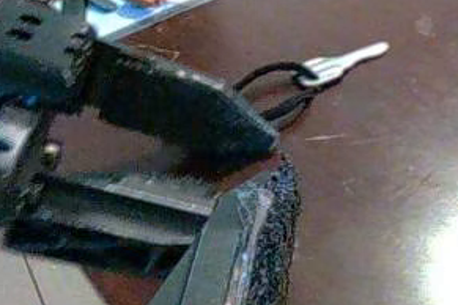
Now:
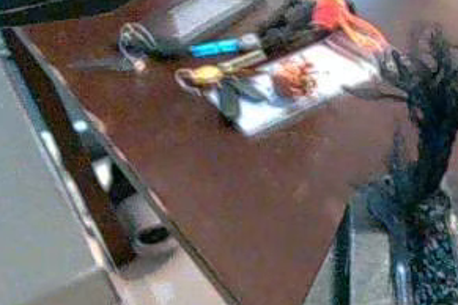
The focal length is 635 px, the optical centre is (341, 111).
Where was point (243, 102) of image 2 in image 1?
[90, 12]
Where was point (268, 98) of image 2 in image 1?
[118, 8]
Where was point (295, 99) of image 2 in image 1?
[147, 10]
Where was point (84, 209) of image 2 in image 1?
out of view
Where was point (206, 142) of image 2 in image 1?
hidden
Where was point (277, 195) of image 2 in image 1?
hidden
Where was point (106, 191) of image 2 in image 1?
out of view
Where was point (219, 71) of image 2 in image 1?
out of view
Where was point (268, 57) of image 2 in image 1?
out of view
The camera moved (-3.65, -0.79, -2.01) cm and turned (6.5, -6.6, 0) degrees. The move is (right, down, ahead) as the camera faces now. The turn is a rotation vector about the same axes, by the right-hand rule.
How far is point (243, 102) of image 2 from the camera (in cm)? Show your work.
In image 1: (90, 12)
Lens distortion: small
With the camera's turn undone = (90, 12) rotated by (-6.5, 6.6, 0) degrees = (173, 87)
Disparity in x = 173 - 243 = -70 px
Pixels from centre = 173 - 341 = -168 px
Depth = (focal length * move right - pixels from centre * move ahead) / disparity = (635 * (-3.65) - (-168) * (-2.01)) / (-70) = (-2317.75 - 337.68) / (-70) = -2655.43 / (-70) = 37.9 cm
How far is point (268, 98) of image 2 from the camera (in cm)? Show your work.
In image 1: (118, 8)
Lens distortion: small
With the camera's turn undone = (118, 8) rotated by (-6.5, 6.6, 0) degrees = (199, 83)
Disparity in x = 199 - 268 = -69 px
Pixels from centre = 199 - 341 = -142 px
Depth = (focal length * move right - pixels from centre * move ahead) / disparity = (635 * (-3.65) - (-142) * (-2.01)) / (-69) = (-2317.75 - 285.42) / (-69) = -2603.17 / (-69) = 37.7 cm
